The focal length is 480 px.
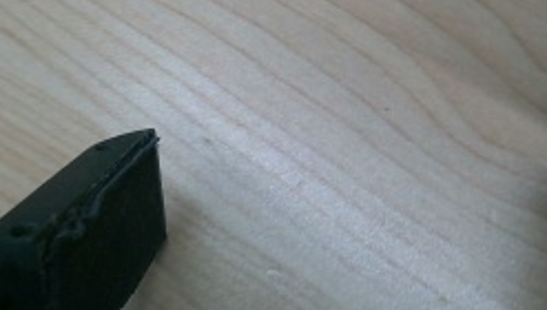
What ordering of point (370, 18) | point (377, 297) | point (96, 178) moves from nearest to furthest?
point (96, 178) < point (377, 297) < point (370, 18)

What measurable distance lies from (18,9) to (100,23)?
0.079 feet

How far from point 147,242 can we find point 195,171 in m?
0.025

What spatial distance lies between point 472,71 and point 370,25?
0.091 ft

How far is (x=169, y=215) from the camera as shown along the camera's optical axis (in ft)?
0.352

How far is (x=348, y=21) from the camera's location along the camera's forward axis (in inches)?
4.73

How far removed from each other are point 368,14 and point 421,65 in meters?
0.020

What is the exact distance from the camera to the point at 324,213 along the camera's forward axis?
0.336 feet

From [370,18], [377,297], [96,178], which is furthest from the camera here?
[370,18]

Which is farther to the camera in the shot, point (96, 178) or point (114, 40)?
point (114, 40)

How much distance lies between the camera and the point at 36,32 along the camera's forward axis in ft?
0.429

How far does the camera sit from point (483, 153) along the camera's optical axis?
0.103 metres

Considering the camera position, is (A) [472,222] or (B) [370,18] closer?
(A) [472,222]

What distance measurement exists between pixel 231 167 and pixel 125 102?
0.032 m

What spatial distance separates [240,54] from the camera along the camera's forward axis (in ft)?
0.394

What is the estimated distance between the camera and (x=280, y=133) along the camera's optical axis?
0.111 meters

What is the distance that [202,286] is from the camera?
10.1cm

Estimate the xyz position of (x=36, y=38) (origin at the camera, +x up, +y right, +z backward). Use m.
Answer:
(0.031, -0.061, -0.130)

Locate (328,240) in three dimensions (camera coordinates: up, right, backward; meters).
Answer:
(-0.018, 0.012, -0.101)

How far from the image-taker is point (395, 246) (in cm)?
9.8

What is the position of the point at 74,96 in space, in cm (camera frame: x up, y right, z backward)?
(1.5, -4.8, -12.2)
